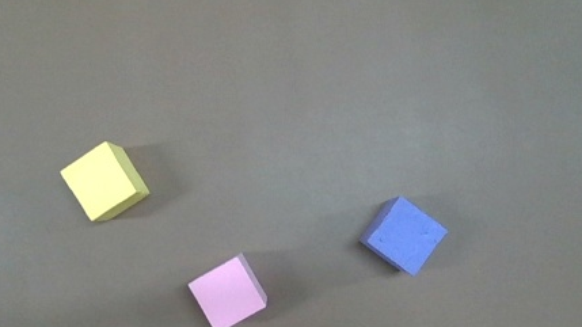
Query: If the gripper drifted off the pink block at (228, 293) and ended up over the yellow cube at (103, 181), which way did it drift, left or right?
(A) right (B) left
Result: B
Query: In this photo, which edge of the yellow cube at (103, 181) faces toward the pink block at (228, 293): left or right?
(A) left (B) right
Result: B
